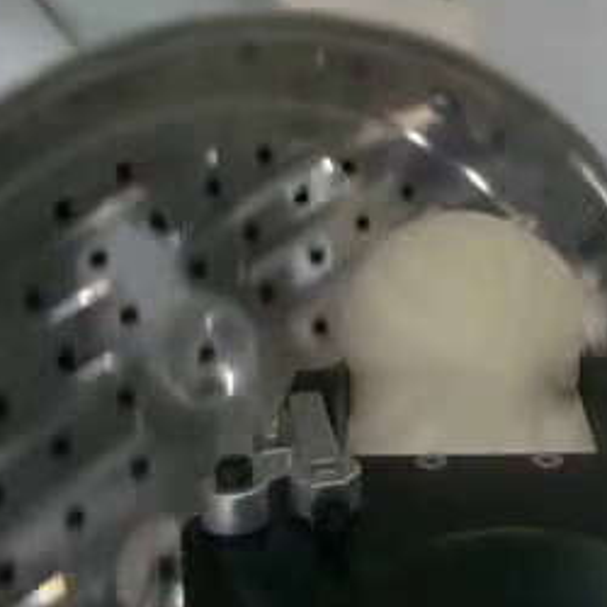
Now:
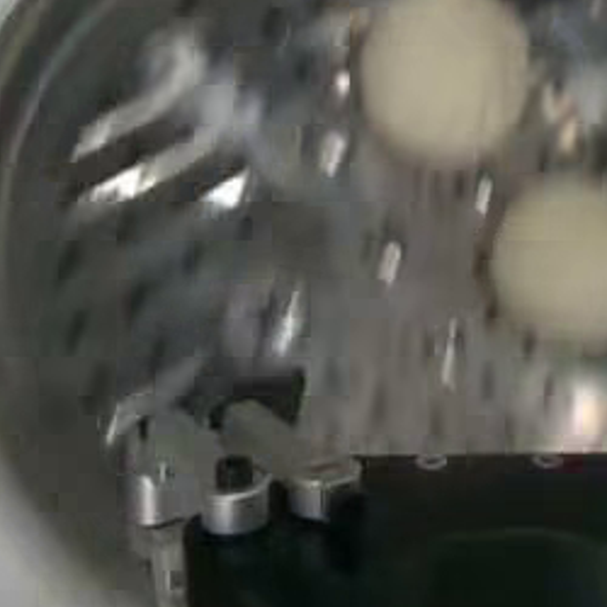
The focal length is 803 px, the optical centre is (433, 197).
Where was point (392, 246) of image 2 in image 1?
hidden
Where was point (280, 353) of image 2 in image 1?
hidden
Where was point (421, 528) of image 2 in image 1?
on the gripper
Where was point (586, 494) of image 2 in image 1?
on the gripper
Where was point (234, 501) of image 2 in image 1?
on the gripper
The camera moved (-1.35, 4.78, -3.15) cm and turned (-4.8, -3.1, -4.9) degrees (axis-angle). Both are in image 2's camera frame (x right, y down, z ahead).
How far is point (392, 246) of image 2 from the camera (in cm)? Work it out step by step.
Same point in image 1: hidden, so can't triangulate
Depth by eye: about 34.8 cm
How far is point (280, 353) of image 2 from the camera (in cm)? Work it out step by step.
Same point in image 1: hidden, so can't triangulate
Depth by eye: about 32.5 cm
